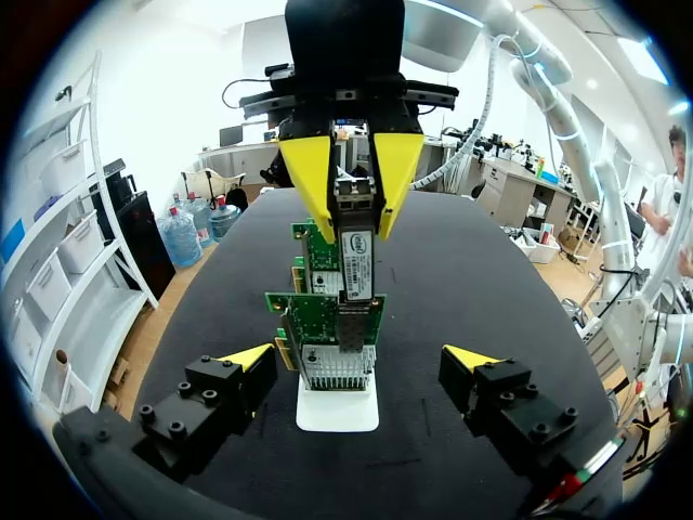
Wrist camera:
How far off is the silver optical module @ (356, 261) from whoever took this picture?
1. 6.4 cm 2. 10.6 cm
2
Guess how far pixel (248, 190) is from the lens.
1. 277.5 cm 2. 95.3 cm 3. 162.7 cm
1
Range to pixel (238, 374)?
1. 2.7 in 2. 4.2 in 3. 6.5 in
1
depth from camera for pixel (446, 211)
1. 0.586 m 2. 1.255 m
1
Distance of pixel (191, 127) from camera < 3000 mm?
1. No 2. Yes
2
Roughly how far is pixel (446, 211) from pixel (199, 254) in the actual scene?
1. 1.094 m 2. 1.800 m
2
